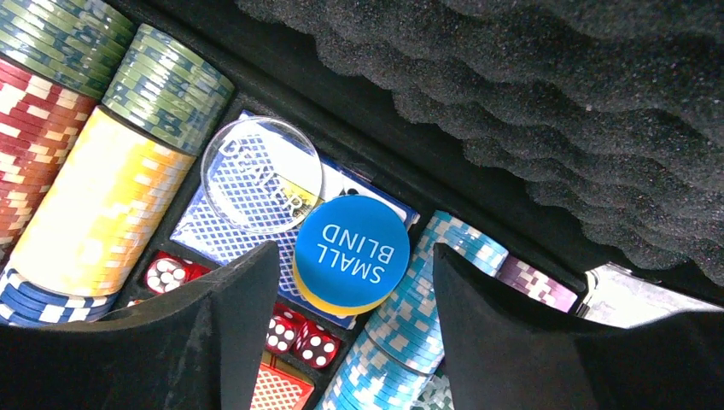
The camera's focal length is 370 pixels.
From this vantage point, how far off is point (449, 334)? The camera is separated from point (449, 334) by 0.115 meters.
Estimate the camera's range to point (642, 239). Point (642, 239) appears at a camera distance of 0.155 meters.
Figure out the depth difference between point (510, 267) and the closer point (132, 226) With point (132, 226) set to zero depth, point (510, 267) sits at 0.033 meters.
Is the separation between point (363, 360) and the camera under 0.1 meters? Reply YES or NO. NO
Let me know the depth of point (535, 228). Point (535, 228) is at a depth of 0.171 meters.
